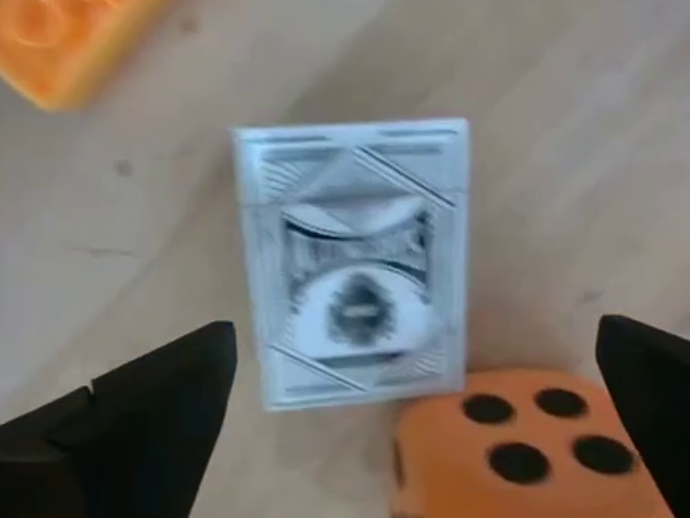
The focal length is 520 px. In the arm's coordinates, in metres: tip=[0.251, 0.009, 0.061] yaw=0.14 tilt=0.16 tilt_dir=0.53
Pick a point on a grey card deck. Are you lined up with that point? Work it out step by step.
Grey card deck: pixel (352, 260)
Going straight down, the gripper lands at: (377, 265)
Gap right in the picture: about -0.007 m
Gap up in the picture: about 0.002 m
Picture right, in the arm's axes = (cos(yaw), sin(yaw)) = (cos(0.14), sin(0.14)) = (0.990, 0.140)
Picture up, in the arm's axes = (-sin(yaw), cos(yaw)) = (-0.140, 0.990)
Move = gap right * picture right + gap up * picture up = -0.007 * (0.990, 0.140) + 0.002 * (-0.140, 0.990) = (-0.007, 0.001) m
Target = tip + move = (0.251, 0.009) + (-0.007, 0.001) = (0.244, 0.010) m
Length of the move = sqrt((-0.007)^2 + 0.001^2) = 0.007 m
Lined up (within 0.02 m)? 0.007 < 0.02, so yes
